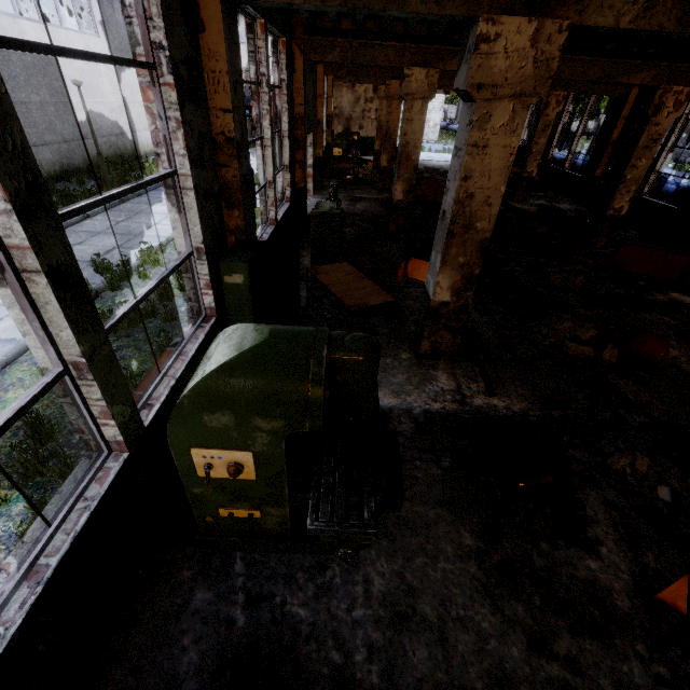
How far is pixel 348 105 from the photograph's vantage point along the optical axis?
23.0 m

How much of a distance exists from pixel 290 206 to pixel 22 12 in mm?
28737

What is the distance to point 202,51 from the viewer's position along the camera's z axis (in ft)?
10.9

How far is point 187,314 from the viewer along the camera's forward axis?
6.27 m

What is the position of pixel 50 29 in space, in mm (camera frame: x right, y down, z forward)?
(-10971, -11733, 12836)

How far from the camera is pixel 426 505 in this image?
3441 mm

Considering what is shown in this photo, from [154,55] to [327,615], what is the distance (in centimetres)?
462

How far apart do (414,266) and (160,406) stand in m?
6.18

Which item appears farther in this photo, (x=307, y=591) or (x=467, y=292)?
(x=467, y=292)

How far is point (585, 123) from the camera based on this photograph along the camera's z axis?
16016mm

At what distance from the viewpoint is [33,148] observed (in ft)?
41.0

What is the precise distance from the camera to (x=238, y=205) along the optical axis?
4.12 meters

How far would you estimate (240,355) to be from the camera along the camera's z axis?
2.04 metres

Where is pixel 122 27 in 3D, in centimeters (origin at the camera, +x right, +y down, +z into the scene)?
(-1079, -1539, 1672)

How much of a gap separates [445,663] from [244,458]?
6.78ft

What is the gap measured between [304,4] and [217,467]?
13.7 feet

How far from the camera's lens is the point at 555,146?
717 inches

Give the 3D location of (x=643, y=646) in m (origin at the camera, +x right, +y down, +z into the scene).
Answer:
(2.26, 2.29, 2.62)

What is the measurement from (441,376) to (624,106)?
15.6m

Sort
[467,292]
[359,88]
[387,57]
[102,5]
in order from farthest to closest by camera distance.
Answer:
1. [359,88]
2. [102,5]
3. [387,57]
4. [467,292]

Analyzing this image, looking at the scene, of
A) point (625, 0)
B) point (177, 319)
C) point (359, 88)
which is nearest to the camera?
point (625, 0)

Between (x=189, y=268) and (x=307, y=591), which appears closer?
(x=307, y=591)

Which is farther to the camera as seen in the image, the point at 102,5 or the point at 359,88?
the point at 359,88
